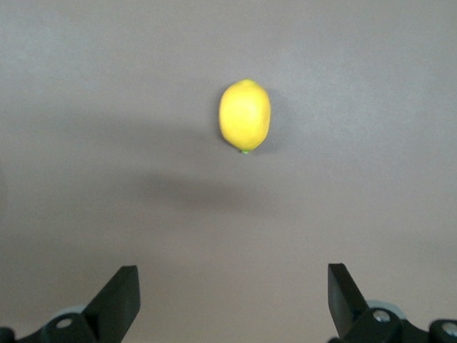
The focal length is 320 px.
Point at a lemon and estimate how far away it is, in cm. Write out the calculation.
Pixel: (245, 102)
Opposite edges: (242, 151), (247, 79)
Apparent span = sqrt((247 - 242)**2 + (151 - 79)**2) = 72 px
Real span ~ 8.7 cm
Distance = focal length * real span / apparent span = 320 * 8.7 / 72 = 38.7 cm
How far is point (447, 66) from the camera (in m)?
0.41
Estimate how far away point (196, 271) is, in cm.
45.2
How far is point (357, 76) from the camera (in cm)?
41.7
